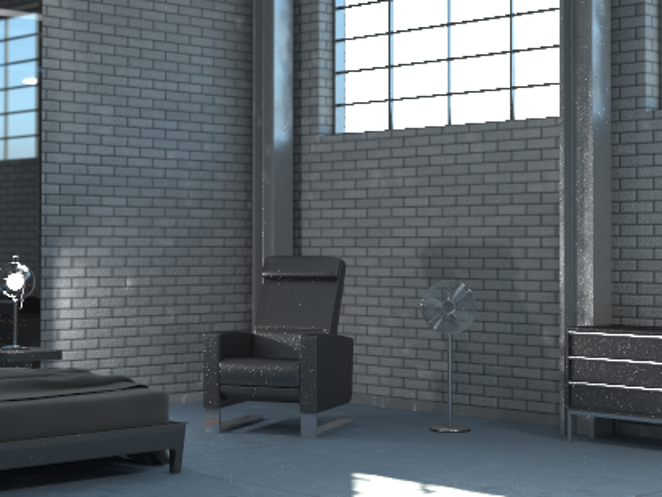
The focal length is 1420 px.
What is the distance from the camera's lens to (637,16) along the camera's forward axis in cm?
891

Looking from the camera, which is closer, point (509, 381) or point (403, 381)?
point (509, 381)

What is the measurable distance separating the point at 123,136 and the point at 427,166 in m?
2.17

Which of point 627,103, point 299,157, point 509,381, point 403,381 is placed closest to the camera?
point 627,103

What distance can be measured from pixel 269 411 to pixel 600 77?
3244 mm

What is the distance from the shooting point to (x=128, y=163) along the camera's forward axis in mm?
10112

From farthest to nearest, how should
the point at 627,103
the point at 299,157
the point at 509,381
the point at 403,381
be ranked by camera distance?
1. the point at 299,157
2. the point at 403,381
3. the point at 509,381
4. the point at 627,103

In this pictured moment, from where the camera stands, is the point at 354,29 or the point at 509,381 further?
the point at 354,29

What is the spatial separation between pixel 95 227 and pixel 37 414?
11.2 ft

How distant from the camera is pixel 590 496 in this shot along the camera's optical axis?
674cm

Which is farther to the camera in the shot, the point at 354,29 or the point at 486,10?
the point at 354,29

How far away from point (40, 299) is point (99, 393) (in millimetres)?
2491

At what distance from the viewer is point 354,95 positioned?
426 inches

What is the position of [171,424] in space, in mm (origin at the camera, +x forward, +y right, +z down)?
(7154, -806, 889)

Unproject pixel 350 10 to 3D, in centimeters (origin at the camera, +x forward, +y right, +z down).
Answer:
(1085, 15, -182)

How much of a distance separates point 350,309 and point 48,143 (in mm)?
2576

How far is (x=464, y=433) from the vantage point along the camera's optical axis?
351 inches

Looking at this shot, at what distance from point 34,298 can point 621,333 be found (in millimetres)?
3791

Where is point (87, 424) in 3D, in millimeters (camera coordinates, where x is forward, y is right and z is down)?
(6826, -1182, 852)

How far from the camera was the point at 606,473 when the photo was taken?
7.41 metres

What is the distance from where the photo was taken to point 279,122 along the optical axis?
10.8m

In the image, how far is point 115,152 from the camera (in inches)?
395

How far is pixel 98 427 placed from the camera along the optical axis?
6875mm
